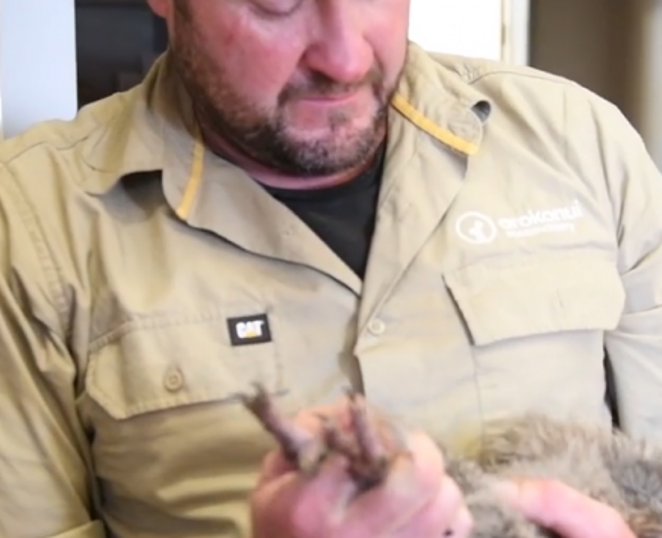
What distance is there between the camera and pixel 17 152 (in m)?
1.09

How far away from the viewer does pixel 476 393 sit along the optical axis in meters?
1.06

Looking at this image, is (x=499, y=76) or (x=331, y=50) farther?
(x=499, y=76)

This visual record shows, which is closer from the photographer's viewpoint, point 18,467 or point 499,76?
point 18,467

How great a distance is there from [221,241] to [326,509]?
42 centimetres

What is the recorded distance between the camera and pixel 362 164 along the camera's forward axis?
1.15 m

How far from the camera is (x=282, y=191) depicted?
3.71ft

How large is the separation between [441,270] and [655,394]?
262mm

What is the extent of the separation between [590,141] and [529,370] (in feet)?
0.85

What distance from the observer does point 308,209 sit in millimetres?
1126

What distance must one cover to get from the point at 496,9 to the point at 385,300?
4325 millimetres

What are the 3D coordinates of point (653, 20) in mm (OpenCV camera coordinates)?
(1288, -992, 4544)

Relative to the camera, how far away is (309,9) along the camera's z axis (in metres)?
1.02

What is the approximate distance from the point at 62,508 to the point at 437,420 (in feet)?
1.16

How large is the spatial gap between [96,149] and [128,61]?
2.99 m

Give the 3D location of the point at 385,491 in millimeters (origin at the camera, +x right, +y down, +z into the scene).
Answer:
(33, 137, 690)

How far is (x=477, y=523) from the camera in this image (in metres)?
0.83

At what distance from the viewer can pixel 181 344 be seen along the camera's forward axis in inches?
40.4

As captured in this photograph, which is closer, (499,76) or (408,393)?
(408,393)

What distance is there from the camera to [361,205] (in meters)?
1.15

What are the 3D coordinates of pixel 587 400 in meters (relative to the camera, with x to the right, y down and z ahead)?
(0.25, 0.13, 1.11)
